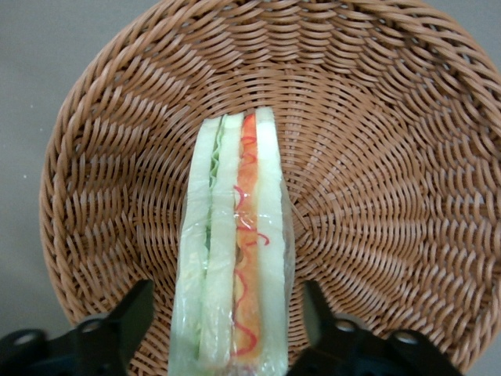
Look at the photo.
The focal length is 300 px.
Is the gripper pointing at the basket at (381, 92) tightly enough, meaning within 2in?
no
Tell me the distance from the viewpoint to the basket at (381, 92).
7.9in
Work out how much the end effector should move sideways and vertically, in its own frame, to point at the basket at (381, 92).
right: 3.9in, then up: 4.4in
